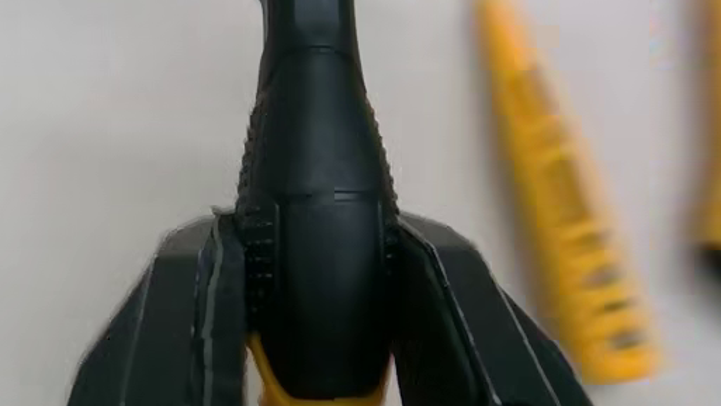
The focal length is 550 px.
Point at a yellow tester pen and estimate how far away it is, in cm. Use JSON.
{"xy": [585, 280], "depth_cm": 12.8}
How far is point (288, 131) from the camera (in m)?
0.088
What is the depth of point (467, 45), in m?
0.156
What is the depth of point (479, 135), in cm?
14.7
